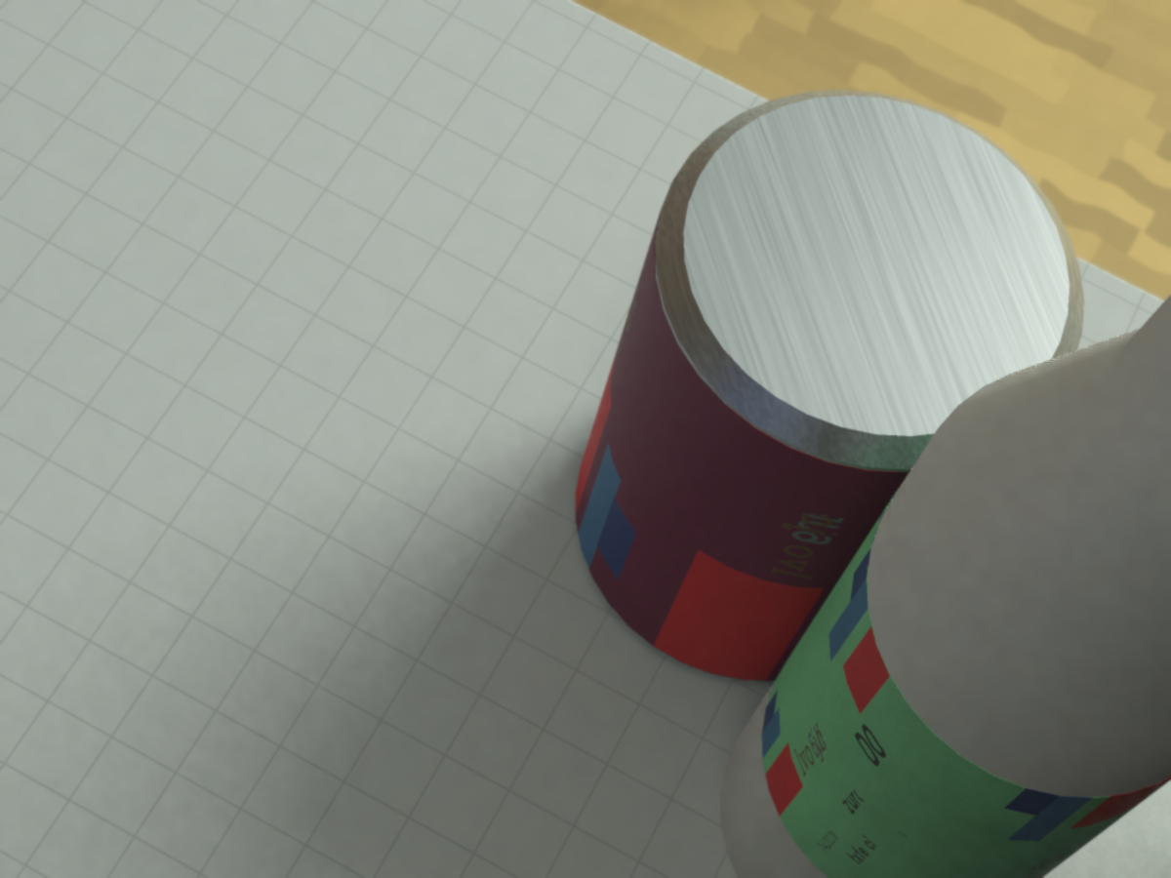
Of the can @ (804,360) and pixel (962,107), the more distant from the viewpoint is pixel (962,107).
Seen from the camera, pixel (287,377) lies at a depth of 446 mm.
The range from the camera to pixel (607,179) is 479 mm.
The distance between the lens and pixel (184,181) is 464 mm.
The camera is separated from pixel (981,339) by 343 mm.
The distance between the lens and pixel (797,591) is 381 mm.
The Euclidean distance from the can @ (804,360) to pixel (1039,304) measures 43 mm.
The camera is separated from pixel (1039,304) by 347 mm.
